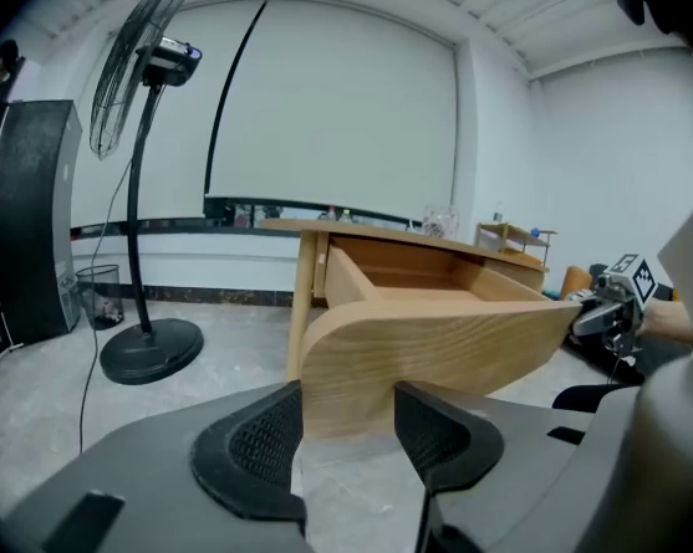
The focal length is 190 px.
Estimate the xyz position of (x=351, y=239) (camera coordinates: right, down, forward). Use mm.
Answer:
(10, -74, 372)

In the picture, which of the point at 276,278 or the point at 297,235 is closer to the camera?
the point at 276,278

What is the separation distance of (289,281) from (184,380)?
708 millimetres

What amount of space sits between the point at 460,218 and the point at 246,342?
1586 mm

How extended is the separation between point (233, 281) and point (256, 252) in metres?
0.214

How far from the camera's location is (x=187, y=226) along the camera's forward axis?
1.041 m

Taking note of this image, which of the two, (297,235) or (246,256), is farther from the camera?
(297,235)

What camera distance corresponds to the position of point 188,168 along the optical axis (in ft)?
2.872

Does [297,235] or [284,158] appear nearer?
[284,158]

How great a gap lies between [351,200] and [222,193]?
805 mm

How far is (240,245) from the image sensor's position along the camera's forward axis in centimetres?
93.8

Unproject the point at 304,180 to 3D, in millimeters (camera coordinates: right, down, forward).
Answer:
(-256, -591, 1085)

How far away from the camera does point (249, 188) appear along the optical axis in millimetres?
1015

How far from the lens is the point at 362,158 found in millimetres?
1133

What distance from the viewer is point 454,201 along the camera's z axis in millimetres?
1342

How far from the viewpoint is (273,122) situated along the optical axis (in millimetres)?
947

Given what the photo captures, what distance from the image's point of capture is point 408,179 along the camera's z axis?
1239mm
